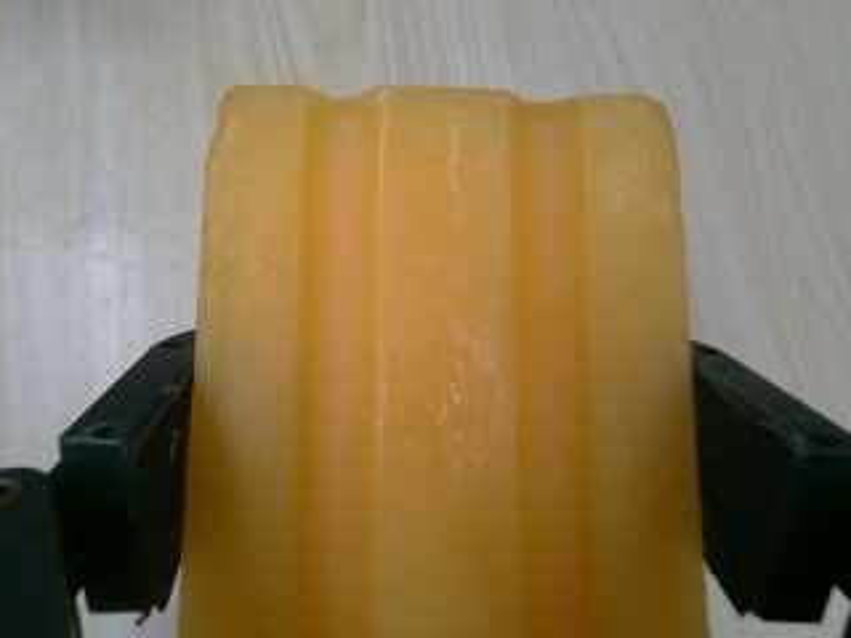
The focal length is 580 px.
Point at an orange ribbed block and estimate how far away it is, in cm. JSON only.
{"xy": [445, 474], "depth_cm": 7.2}
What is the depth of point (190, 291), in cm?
22.2
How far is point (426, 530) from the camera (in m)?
0.07
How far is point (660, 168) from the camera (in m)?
0.08
